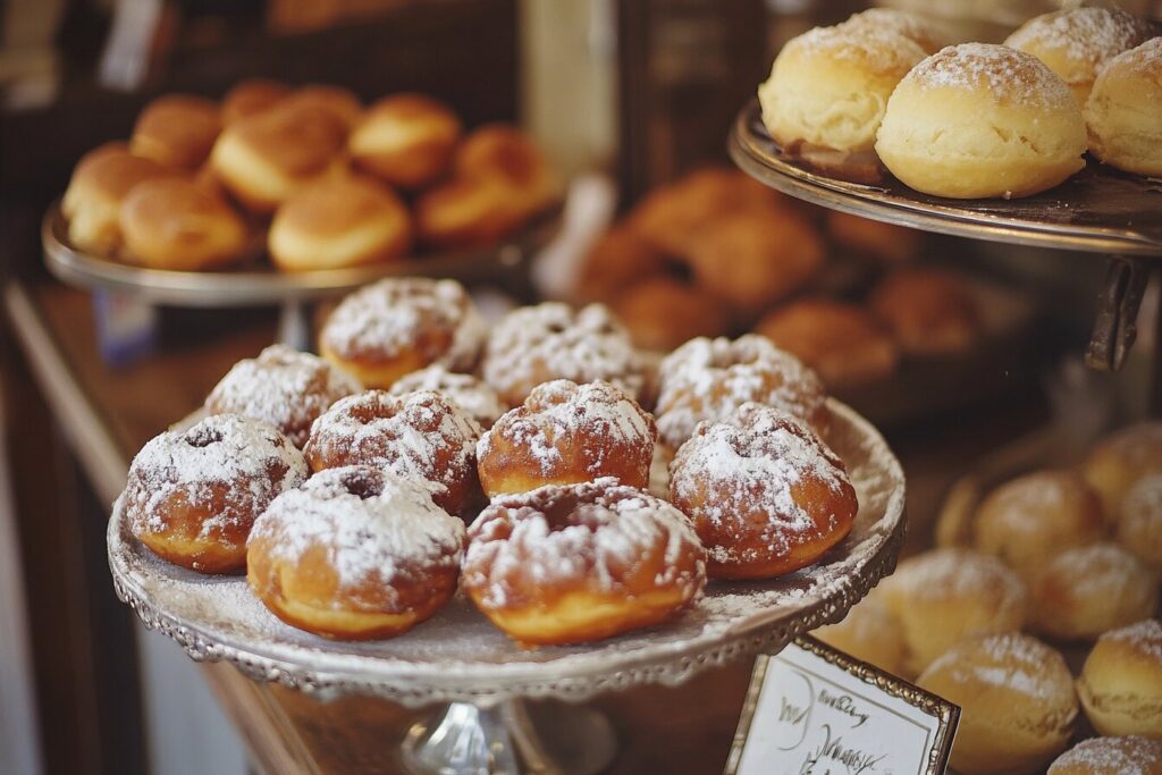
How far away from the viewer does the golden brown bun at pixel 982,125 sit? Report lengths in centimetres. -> 67.1 centimetres.
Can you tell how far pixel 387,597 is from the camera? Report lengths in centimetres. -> 61.9 centimetres.
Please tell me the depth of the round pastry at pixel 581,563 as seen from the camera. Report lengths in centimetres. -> 61.2 centimetres.
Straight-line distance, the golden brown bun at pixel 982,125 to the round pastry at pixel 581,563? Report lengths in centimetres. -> 21.7 centimetres.
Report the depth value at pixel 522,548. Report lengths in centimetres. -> 61.9 centimetres.
